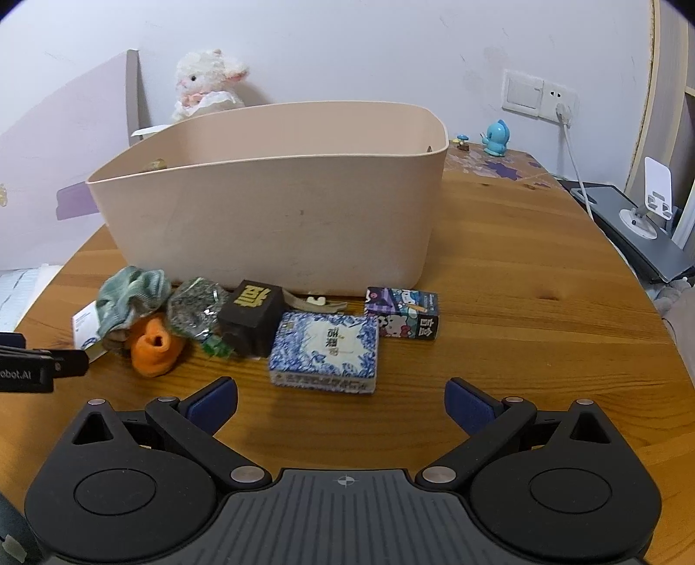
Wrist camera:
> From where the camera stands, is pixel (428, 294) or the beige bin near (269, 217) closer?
beige bin near (269, 217)
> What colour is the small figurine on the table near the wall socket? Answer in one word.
Blue
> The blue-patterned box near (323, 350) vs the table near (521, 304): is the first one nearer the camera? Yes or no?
Yes
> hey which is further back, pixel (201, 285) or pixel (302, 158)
pixel (201, 285)
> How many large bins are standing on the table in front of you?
There is one large bin on the table.
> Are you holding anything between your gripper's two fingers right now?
No, there is nothing between my gripper's fingers.
